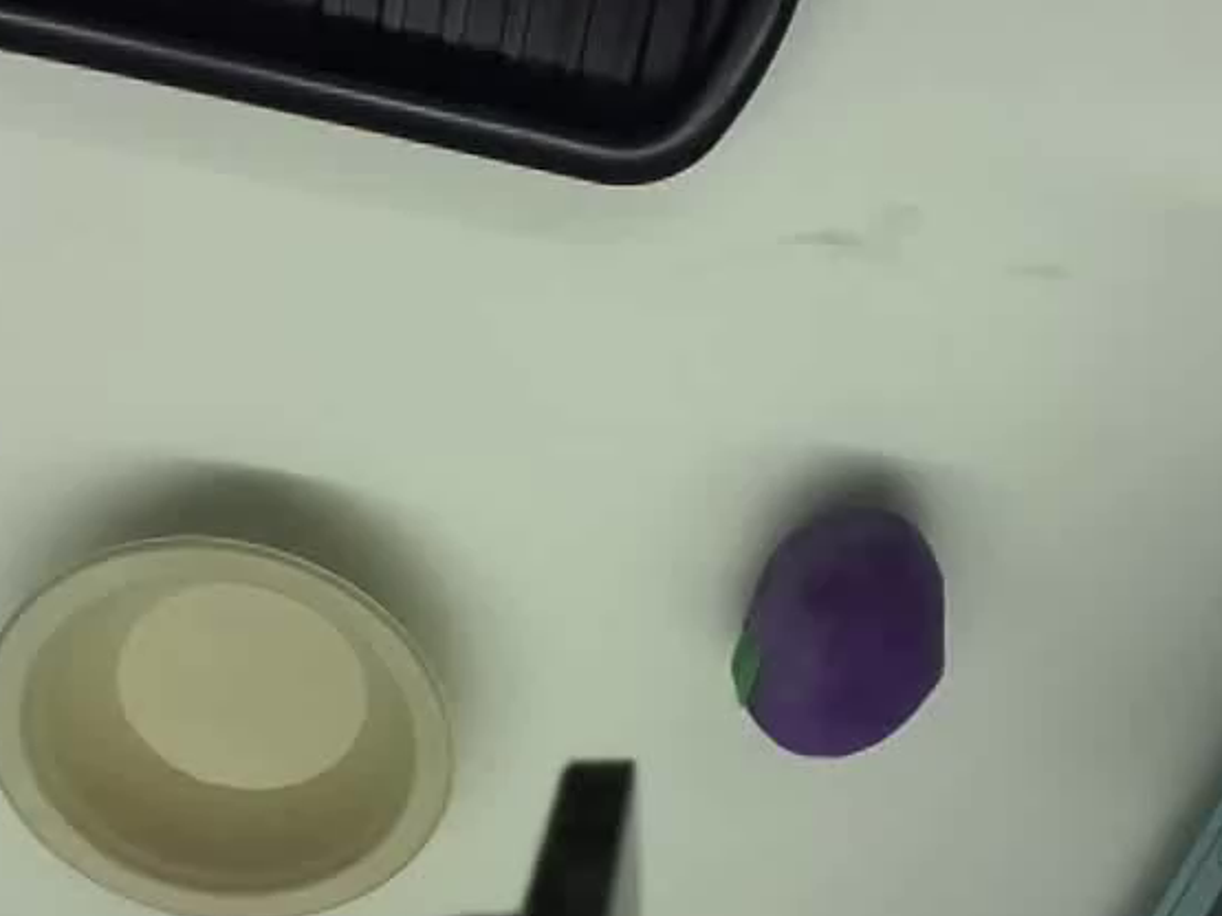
Q: In the real world, how wide is the egg-shaped purple plushie?
A: 6.5 centimetres.
Q: the depth at the egg-shaped purple plushie?
A: 51.3 centimetres.
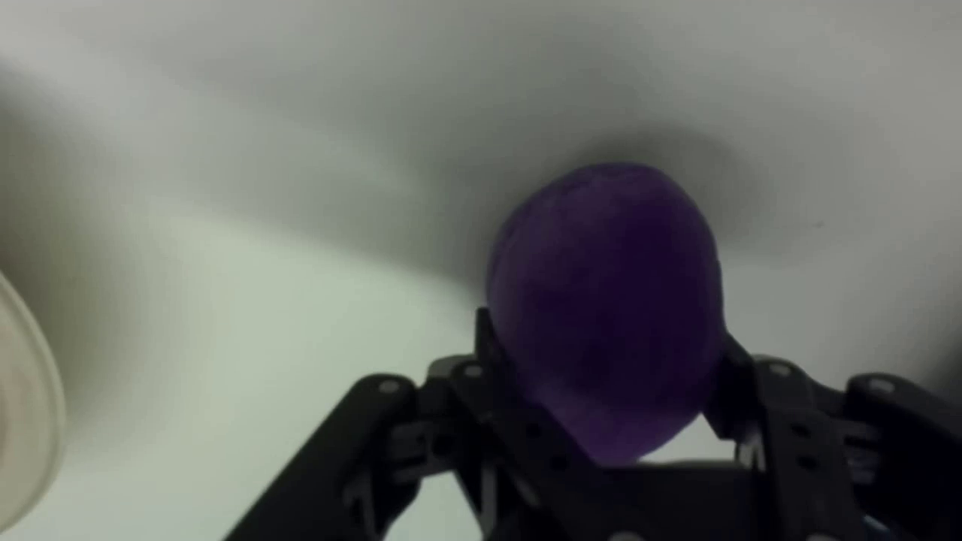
Q: the depth at the egg-shaped purple plushie?
A: 13.1 centimetres.
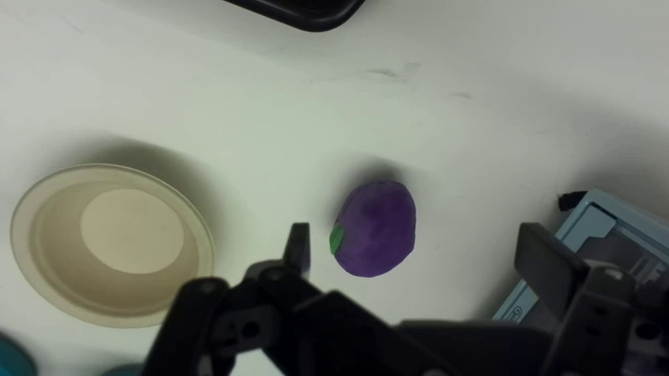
Q: the depth at the egg-shaped purple plushie?
A: 29.8 centimetres.
